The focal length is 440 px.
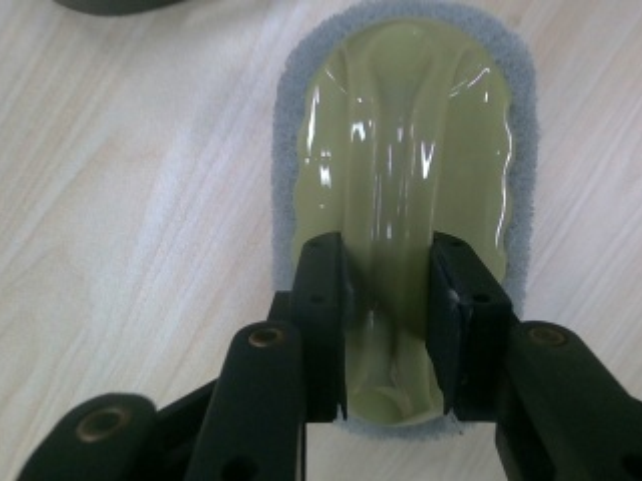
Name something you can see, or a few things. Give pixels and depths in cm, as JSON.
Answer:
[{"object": "sponge", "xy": [408, 151], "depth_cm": 9.6}]

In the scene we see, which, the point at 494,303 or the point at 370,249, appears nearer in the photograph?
the point at 494,303

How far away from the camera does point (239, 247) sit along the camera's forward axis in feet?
0.581

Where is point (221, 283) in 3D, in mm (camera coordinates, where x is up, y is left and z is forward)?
(-18, 40, 179)

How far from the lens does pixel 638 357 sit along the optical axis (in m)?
0.196

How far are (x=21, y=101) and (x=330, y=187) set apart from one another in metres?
0.129

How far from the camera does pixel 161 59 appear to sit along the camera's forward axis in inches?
6.46

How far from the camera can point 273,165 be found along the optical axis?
16.9 centimetres

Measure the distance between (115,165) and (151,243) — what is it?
1.28 inches

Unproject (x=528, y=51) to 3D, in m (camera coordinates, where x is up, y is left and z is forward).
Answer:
(0.076, -0.083, 0.169)

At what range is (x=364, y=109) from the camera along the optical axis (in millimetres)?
97

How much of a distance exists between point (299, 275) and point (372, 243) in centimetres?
2.1

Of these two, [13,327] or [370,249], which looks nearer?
[370,249]

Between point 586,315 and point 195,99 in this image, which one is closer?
point 195,99

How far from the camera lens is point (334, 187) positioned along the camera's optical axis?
0.367 feet

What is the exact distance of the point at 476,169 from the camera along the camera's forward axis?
11.6 cm

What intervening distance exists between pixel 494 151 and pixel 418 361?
0.060 metres

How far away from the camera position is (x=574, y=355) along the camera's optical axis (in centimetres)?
6.6
